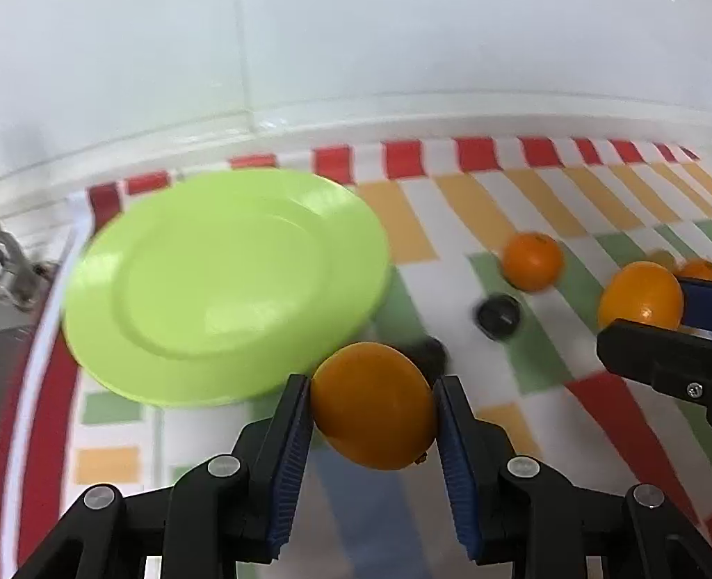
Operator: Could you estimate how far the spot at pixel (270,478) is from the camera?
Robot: 3.1 inches
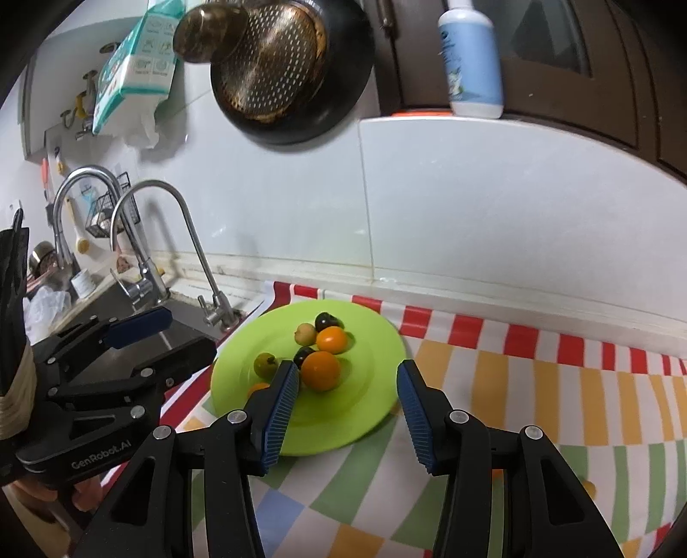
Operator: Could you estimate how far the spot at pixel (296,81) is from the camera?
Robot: 7.7 inches
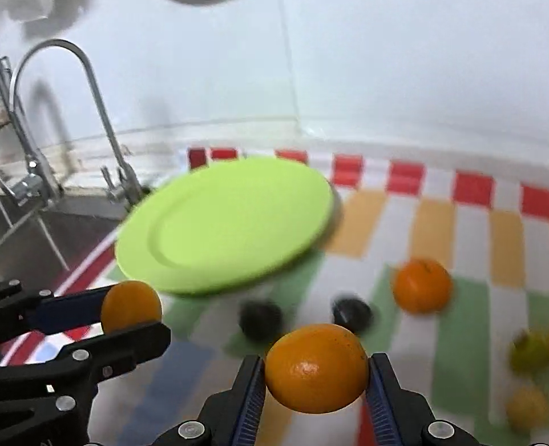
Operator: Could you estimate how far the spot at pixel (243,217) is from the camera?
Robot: 13.9 inches
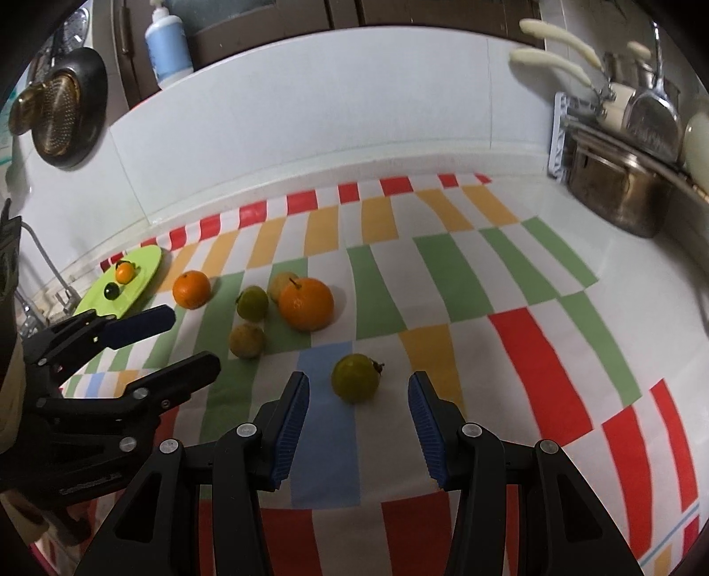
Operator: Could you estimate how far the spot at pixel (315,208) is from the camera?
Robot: 13.9 inches
